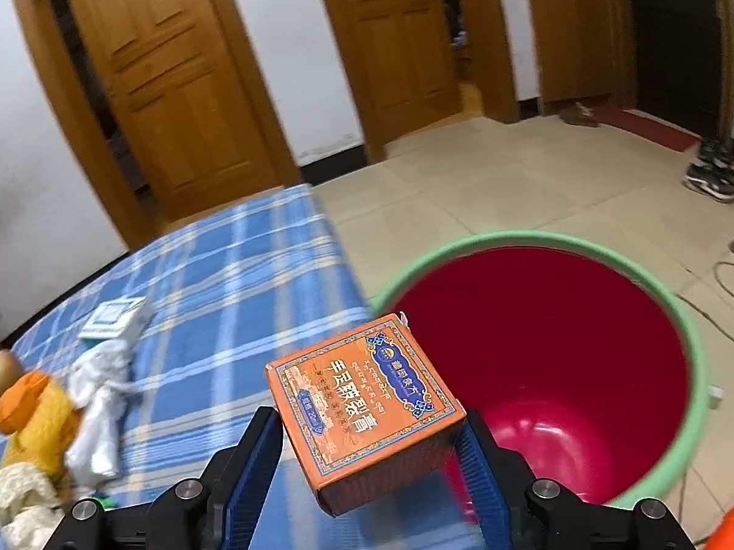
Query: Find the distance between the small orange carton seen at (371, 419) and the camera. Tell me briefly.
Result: From the lens, the small orange carton seen at (371, 419) is about 99 mm away.
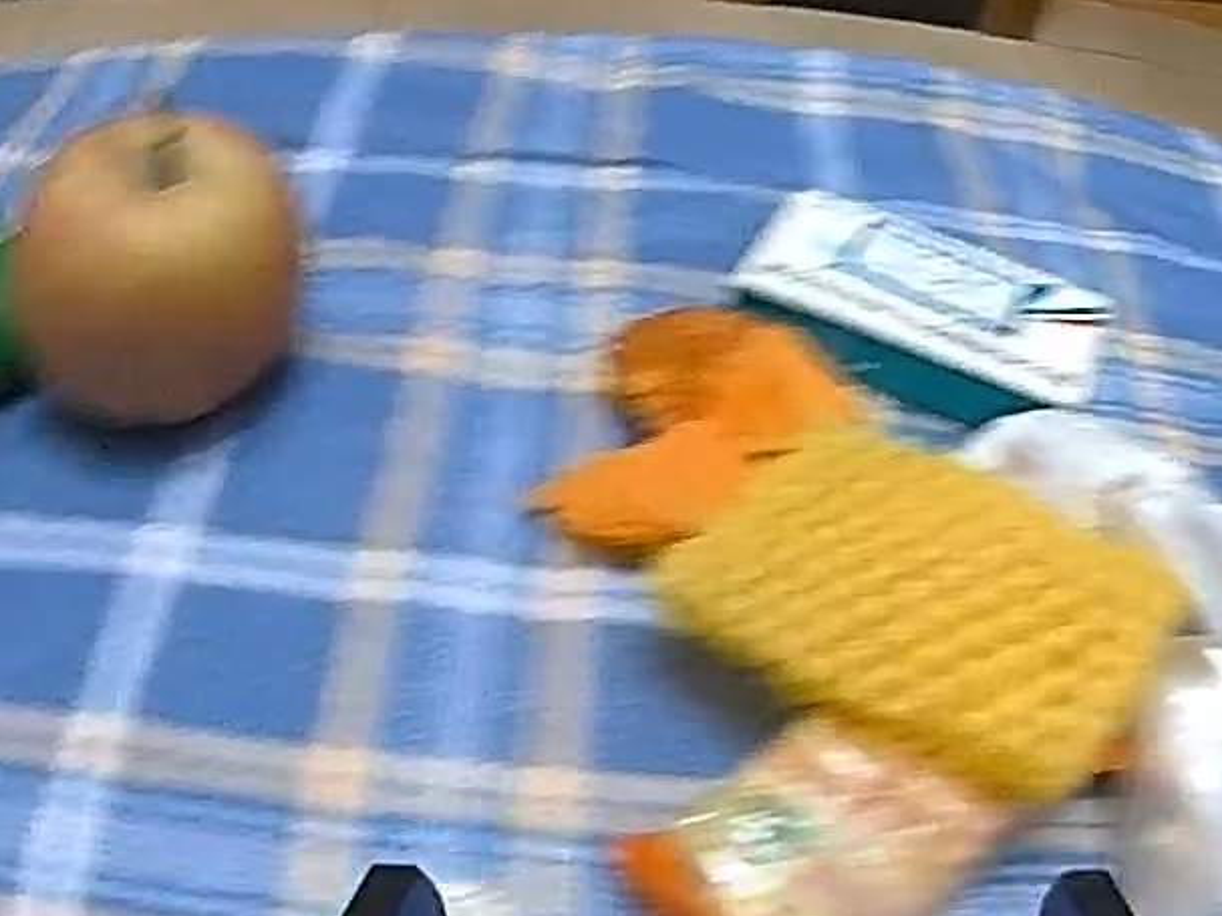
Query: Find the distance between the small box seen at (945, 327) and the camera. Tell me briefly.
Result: From the lens, the small box seen at (945, 327) is about 296 mm away.
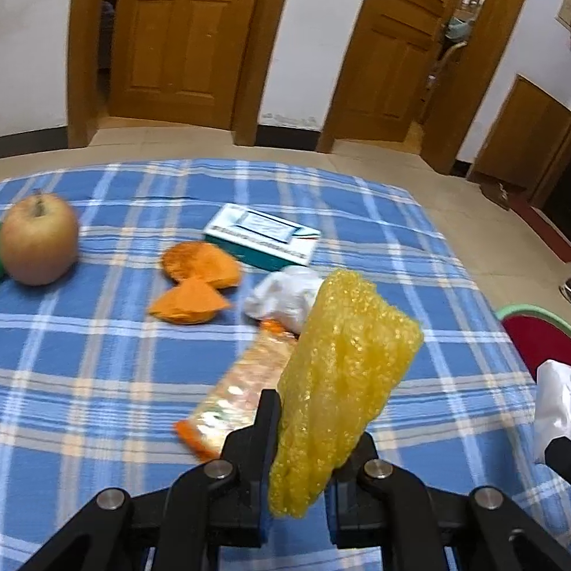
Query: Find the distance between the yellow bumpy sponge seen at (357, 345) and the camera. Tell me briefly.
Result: From the lens, the yellow bumpy sponge seen at (357, 345) is about 81 mm away.
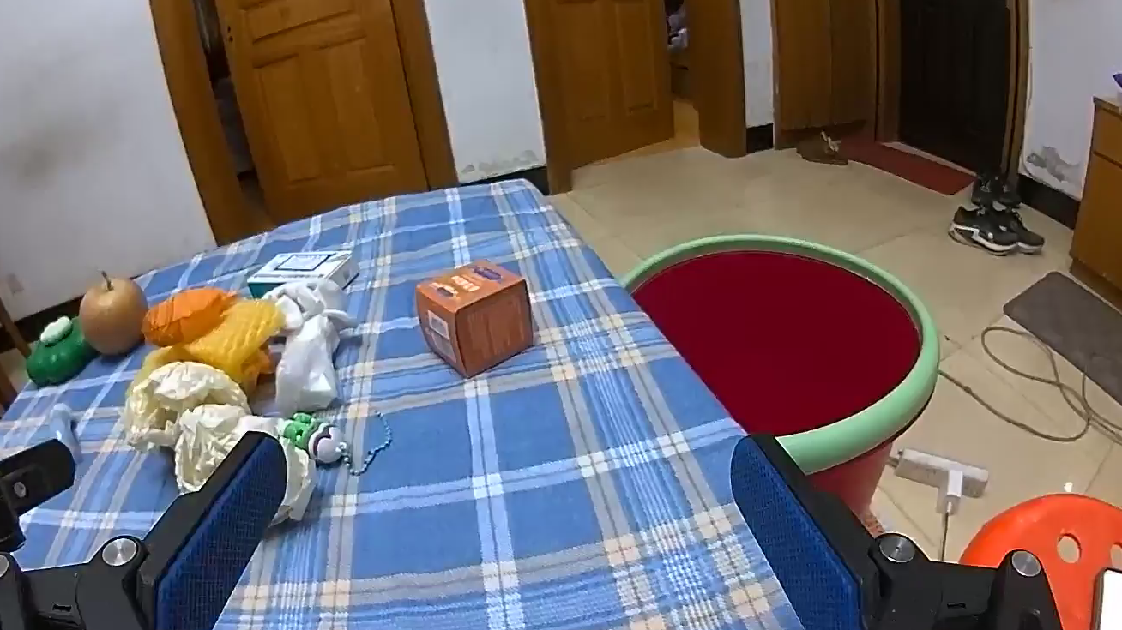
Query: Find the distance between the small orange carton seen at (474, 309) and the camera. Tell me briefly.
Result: From the lens, the small orange carton seen at (474, 309) is about 277 mm away.
